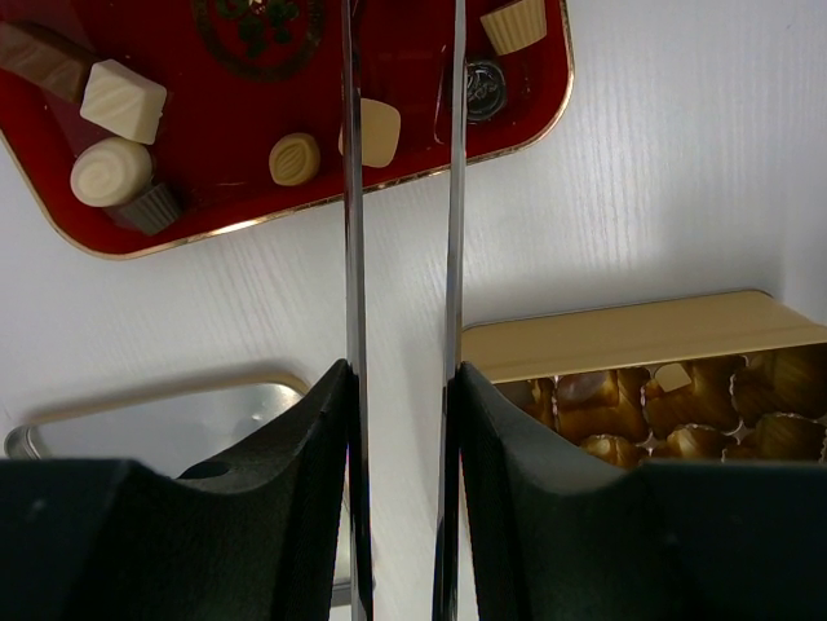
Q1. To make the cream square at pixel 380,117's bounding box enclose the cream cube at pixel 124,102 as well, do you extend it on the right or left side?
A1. Left

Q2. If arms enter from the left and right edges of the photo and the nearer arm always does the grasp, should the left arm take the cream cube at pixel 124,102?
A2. Yes

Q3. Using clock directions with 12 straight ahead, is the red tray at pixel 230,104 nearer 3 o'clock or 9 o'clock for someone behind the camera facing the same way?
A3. 9 o'clock

